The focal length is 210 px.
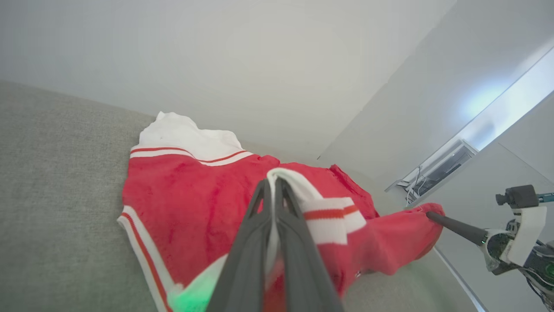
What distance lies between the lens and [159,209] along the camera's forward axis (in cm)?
19.2

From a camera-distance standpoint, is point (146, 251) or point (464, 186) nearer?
point (146, 251)

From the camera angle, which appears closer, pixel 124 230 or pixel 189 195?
pixel 124 230

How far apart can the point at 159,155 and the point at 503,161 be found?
4.819ft

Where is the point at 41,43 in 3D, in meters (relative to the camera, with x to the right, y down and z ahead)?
(-0.372, -0.168, 0.315)

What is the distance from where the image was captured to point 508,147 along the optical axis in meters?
1.00

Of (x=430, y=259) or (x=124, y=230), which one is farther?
(x=430, y=259)

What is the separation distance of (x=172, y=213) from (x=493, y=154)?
4.860ft

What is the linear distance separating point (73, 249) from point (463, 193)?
1505 mm

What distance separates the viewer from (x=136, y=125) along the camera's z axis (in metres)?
0.27

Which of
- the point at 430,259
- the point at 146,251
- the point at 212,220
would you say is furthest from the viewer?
the point at 430,259

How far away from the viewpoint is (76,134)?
0.21 metres

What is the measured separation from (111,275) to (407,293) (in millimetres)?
363

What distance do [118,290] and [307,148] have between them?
25.96 inches

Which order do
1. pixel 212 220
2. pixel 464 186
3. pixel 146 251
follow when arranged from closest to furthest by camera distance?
pixel 146 251
pixel 212 220
pixel 464 186

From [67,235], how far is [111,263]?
0.04 m

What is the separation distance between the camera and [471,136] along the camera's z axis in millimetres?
1563

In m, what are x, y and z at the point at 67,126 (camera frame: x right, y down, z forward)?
(-0.216, -0.024, 0.213)

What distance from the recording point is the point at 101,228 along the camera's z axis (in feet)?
0.52

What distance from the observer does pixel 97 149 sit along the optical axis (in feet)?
0.69

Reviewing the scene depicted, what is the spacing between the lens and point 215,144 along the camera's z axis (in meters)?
0.31

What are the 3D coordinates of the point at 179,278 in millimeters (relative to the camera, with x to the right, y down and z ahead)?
(-73, 98, 159)

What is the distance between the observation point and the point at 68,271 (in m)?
0.13
